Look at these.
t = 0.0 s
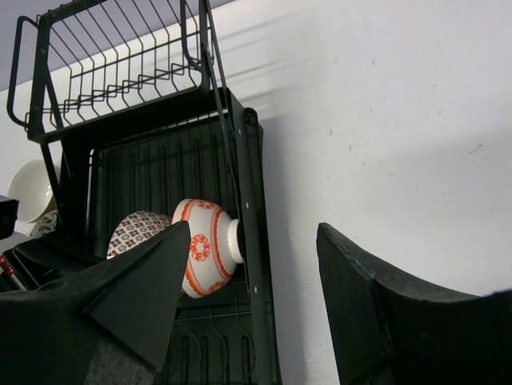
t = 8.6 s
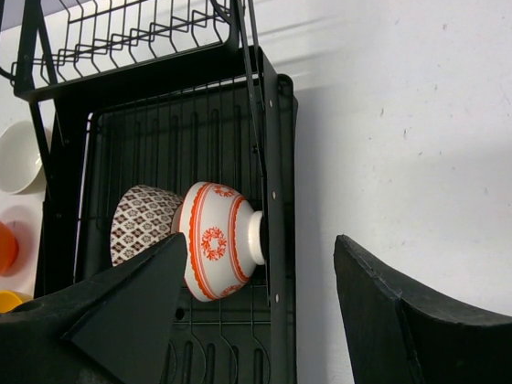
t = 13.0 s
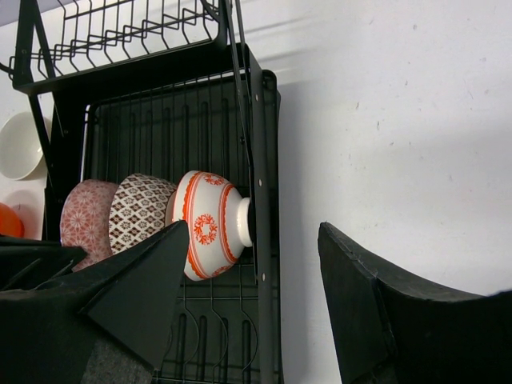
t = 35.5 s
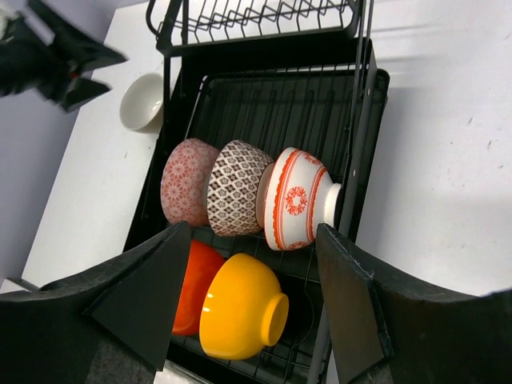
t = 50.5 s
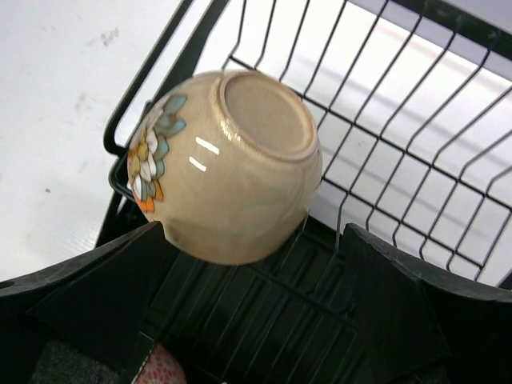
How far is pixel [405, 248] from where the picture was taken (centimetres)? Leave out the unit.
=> 34.0
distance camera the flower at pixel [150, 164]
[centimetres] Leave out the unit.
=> 15.2
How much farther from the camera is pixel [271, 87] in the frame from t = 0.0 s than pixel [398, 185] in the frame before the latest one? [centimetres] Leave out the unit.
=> 10.4
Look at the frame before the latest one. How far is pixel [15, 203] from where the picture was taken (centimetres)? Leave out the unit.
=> 71.2
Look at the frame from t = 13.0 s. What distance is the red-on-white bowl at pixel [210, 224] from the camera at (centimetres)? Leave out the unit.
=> 28.1
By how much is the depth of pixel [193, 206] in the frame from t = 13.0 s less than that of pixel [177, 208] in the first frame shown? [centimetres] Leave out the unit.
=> 5.8
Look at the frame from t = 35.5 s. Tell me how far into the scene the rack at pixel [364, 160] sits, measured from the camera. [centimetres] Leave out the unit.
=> 36.6
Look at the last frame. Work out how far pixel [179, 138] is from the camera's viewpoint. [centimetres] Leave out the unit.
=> 14.5
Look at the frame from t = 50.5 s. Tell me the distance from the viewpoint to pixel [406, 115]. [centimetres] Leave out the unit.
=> 35.2
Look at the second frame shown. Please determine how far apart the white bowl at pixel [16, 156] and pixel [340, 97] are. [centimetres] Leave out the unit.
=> 50.1
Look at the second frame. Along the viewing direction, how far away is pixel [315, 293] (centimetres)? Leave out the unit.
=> 39.6
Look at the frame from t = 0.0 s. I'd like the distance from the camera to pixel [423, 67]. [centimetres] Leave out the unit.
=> 42.7
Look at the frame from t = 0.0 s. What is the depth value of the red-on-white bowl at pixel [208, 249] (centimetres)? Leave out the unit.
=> 32.0
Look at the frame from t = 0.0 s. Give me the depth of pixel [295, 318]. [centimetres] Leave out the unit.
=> 40.7
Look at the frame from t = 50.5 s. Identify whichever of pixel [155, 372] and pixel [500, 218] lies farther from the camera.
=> pixel [500, 218]
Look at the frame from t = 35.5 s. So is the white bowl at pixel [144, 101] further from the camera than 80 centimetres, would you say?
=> no
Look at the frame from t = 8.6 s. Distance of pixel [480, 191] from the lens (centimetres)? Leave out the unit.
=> 35.5
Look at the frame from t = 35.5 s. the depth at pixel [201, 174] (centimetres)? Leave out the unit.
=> 36.4
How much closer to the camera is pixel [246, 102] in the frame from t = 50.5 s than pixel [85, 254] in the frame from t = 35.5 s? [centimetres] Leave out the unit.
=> 46.6
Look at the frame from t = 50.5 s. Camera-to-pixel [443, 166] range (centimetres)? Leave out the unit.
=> 34.6
